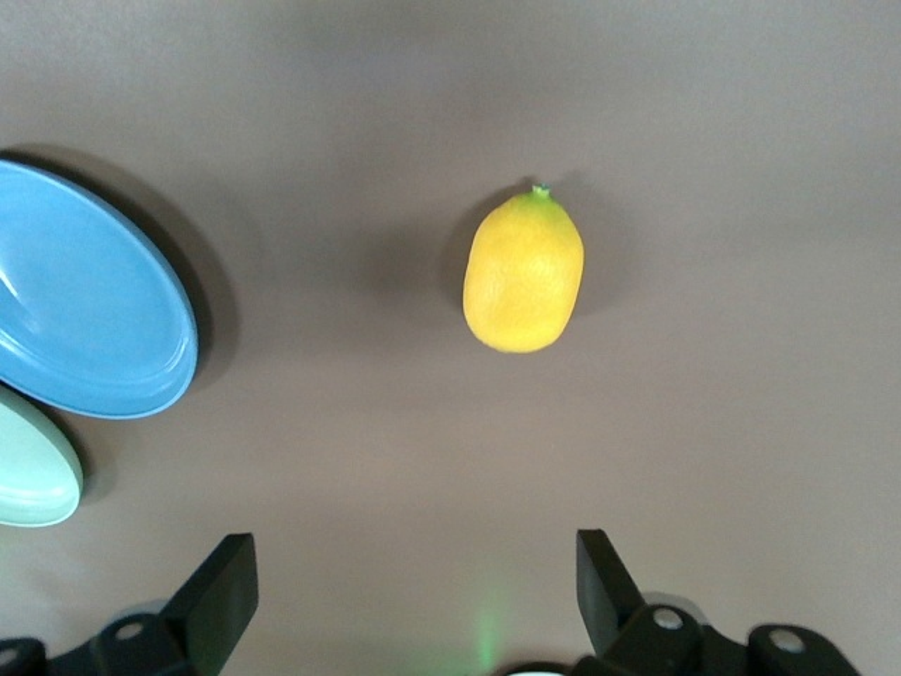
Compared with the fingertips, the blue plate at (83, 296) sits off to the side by 9.6 in to the left.
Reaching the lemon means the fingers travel 1.8 in to the right, 3.1 in up and 4.2 in forward.
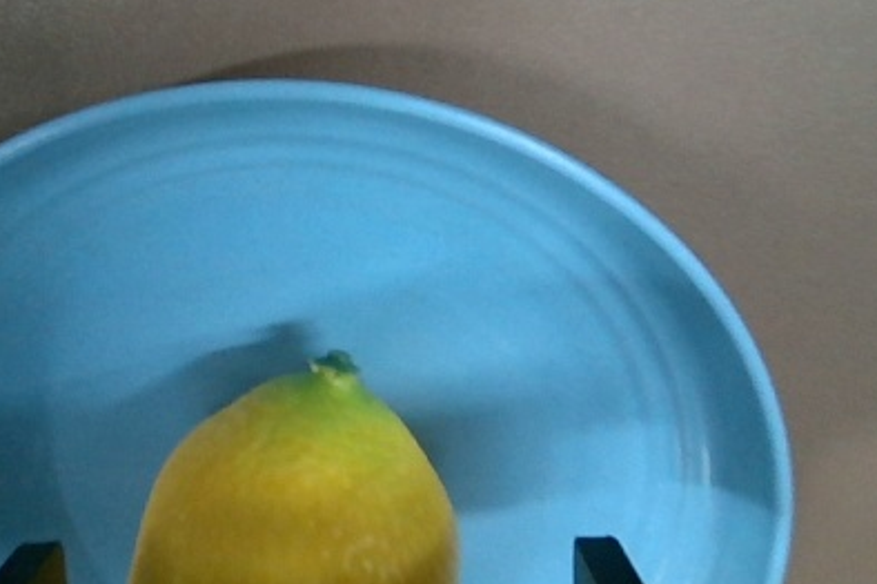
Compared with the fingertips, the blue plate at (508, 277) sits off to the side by 1.4 in to the right.
